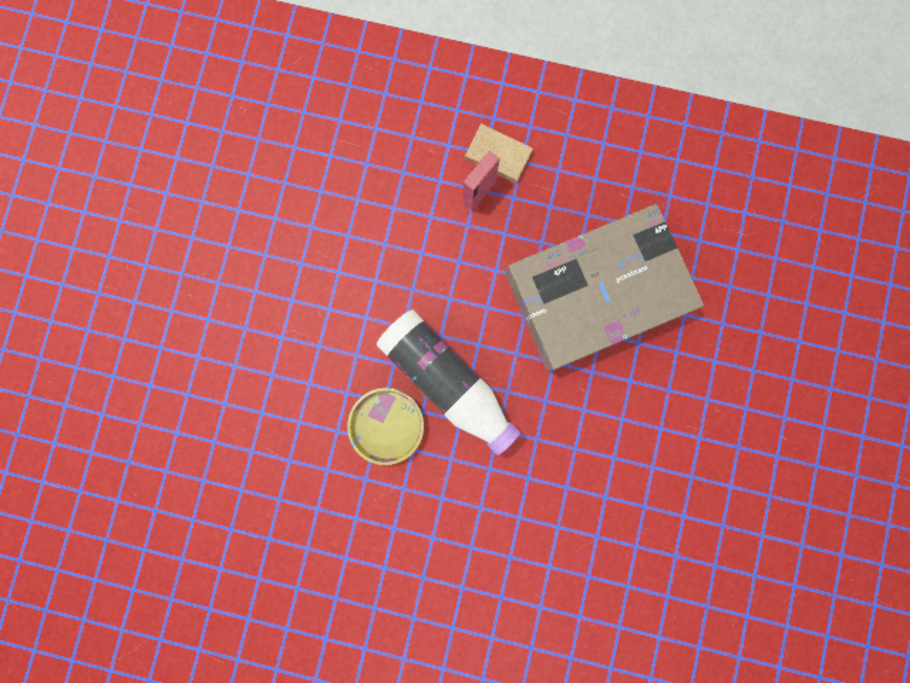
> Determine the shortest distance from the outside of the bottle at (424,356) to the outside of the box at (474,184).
117 mm
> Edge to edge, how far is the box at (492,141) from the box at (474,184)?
5 mm
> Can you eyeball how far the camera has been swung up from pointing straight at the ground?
5°
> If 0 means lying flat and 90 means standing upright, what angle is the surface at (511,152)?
0°
